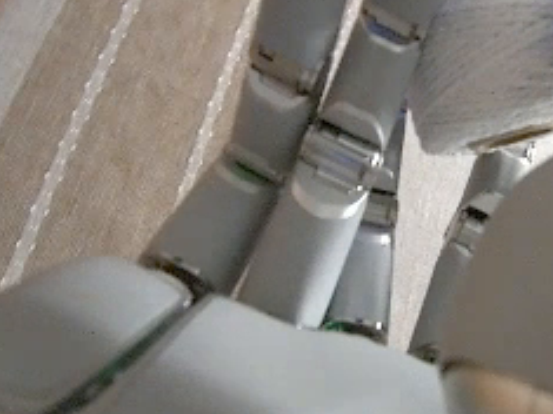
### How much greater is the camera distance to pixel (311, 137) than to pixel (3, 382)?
1.6 in

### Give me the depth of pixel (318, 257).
4.0 in

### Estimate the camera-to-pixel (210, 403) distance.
2.6 in

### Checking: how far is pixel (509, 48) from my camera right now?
4.1 in

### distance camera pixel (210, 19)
23.3 in

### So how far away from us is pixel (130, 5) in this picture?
22.7 in

